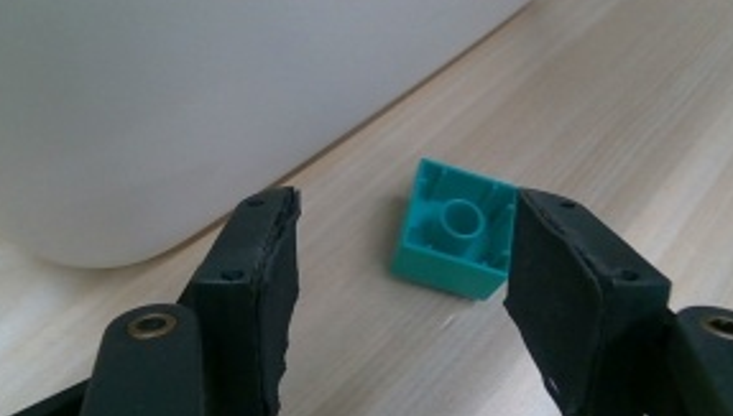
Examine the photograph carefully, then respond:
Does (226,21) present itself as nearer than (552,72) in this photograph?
Yes

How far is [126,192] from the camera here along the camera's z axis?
124mm

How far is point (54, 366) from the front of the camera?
14.2cm

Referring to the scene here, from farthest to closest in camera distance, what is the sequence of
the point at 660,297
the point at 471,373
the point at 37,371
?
the point at 471,373 > the point at 37,371 > the point at 660,297

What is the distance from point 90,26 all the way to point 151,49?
1.2cm

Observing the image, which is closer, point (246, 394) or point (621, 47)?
point (246, 394)

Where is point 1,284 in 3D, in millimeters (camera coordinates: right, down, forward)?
(-100, 21, 150)

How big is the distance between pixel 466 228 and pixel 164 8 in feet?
0.345

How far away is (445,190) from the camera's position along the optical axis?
17.2cm

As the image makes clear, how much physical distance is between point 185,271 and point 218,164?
39mm

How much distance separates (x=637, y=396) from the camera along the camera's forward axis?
0.066 metres

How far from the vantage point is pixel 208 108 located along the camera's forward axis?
120 mm

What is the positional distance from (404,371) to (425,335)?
0.013 m

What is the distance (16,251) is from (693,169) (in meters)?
0.239

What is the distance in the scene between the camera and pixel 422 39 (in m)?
0.175

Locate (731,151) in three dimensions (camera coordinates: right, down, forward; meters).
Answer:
(0.151, -0.023, 0.229)

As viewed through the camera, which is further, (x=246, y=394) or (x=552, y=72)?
(x=552, y=72)

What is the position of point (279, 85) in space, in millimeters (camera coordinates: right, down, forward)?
(-21, -30, 133)

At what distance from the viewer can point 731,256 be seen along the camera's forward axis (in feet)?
0.657

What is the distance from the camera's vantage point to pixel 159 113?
110 mm

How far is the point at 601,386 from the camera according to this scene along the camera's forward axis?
0.218ft

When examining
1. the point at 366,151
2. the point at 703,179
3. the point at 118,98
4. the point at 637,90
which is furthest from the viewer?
the point at 637,90

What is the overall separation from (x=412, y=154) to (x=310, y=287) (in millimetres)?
63
